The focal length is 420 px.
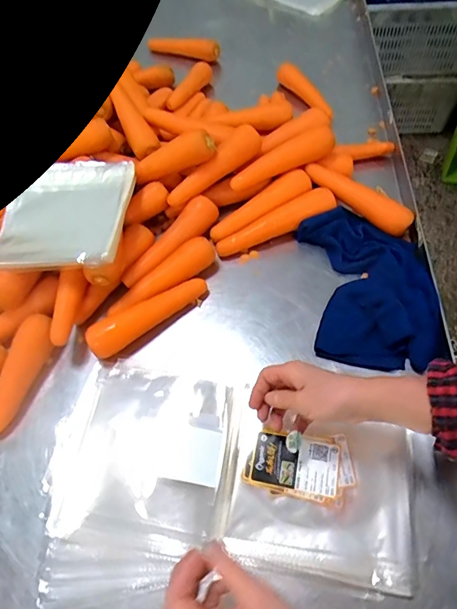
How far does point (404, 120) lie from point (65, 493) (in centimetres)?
272.3

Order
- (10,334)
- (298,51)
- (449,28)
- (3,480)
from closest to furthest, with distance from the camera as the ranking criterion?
(3,480) → (10,334) → (298,51) → (449,28)

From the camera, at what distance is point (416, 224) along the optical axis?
0.661 metres

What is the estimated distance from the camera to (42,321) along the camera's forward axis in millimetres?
599

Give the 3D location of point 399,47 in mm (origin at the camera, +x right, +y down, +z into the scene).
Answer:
(828, -1244, 2070)

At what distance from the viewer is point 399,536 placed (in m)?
0.449

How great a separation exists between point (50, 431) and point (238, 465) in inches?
10.33

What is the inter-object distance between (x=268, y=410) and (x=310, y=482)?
0.305ft

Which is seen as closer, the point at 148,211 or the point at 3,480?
the point at 3,480

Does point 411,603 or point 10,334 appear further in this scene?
point 10,334

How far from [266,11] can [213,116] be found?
59.5 centimetres

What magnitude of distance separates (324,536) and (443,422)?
192mm

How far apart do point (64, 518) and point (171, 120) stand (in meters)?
0.649

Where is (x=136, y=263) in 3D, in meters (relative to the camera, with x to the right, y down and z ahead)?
(-0.149, -0.067, 0.687)

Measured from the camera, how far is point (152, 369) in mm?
569

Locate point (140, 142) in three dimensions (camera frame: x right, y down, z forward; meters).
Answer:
(-0.154, -0.284, 0.745)

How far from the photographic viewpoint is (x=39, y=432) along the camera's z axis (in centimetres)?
57.1

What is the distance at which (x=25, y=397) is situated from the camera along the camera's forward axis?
0.584 m

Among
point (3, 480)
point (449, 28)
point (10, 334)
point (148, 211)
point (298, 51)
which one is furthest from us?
point (449, 28)

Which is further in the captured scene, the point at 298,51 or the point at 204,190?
the point at 298,51

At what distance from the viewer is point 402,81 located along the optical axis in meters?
2.073

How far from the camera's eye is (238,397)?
21.27 inches

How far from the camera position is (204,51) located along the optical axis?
100.9 cm
